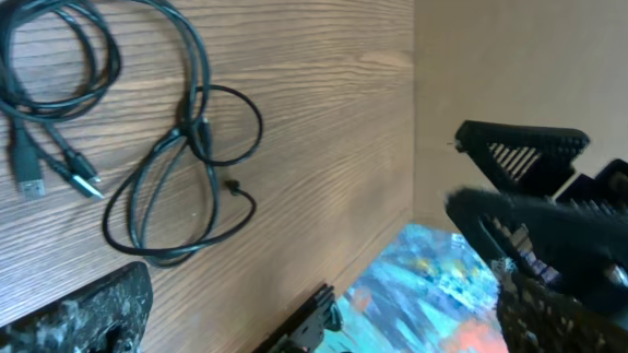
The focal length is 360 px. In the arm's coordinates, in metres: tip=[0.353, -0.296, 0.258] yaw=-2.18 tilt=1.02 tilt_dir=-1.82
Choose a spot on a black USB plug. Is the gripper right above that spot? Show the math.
Black USB plug: pixel (24, 154)
Going straight down, the gripper lands at: (2, 171)
Gap right in the image ≈ 0.010 m
Gap up in the image ≈ 0.012 m
Image right, in the arm's axes = (cos(yaw), sin(yaw)) = (cos(-2.18), sin(-2.18)) = (-0.572, -0.820)
Image up, in the arm's axes = (-sin(yaw), cos(yaw)) = (0.820, -0.572)
Move = gap right * image right + gap up * image up = 0.010 * (-0.572, -0.820) + 0.012 * (0.820, -0.572) = (0.004, -0.015) m
Target = tip + move = (0.353, -0.296) + (0.004, -0.015) = (0.357, -0.311) m
Distance to move = sqrt(0.004^2 + (-0.015)^2) = 0.016 m
Lined up (within 0.02 m)? 0.016 < 0.02, so yes
